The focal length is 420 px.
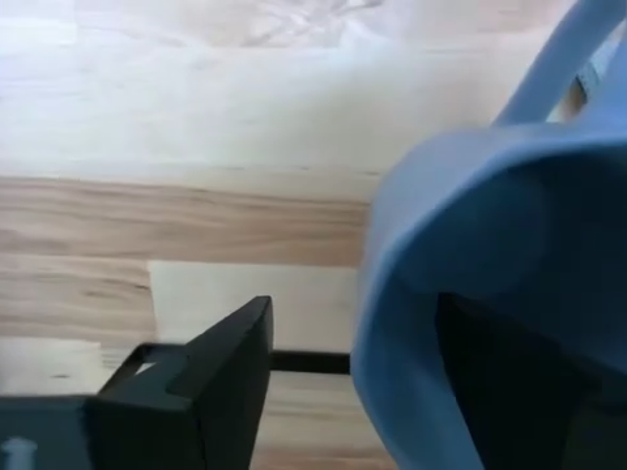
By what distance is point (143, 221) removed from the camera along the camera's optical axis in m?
0.185

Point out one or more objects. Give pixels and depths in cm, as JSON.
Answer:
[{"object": "grey-blue mug", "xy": [545, 261], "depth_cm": 16.1}]

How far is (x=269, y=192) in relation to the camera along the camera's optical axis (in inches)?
6.99

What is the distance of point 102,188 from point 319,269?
0.328 feet

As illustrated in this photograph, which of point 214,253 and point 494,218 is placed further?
point 214,253

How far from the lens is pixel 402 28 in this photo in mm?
155

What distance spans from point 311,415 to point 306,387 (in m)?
0.017

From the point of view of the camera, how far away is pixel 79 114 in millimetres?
174

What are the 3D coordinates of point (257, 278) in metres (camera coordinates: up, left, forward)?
(-0.020, 0.025, 0.189)

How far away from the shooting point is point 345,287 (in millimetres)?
188

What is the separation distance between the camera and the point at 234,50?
162 mm

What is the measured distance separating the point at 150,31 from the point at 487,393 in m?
0.166

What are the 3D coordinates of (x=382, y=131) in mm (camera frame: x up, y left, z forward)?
(41, -27, 167)

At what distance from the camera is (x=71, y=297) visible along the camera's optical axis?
0.199 m

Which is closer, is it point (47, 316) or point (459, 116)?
point (459, 116)

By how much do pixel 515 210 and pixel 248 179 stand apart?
10.6 cm

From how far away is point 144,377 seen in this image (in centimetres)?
6.4

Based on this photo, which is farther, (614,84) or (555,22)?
(555,22)
